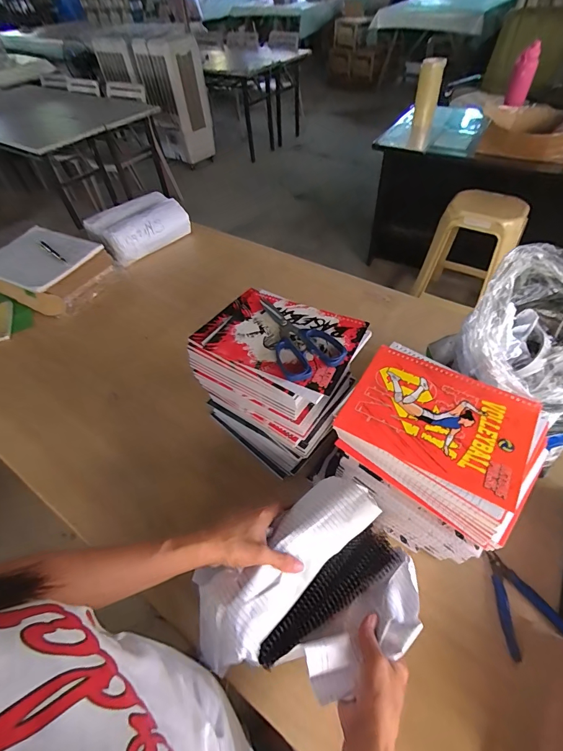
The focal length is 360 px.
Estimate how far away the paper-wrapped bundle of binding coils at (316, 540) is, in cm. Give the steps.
Edges: (200, 646), (382, 511)
Actual size ~ 26.9 cm
Size in the image = sqrt((382 - 200)**2 + (646 - 511)**2) = 227 px
Depth = focal length * actual size / size in the image = 360 * 26.9 / 227 = 42.7 cm
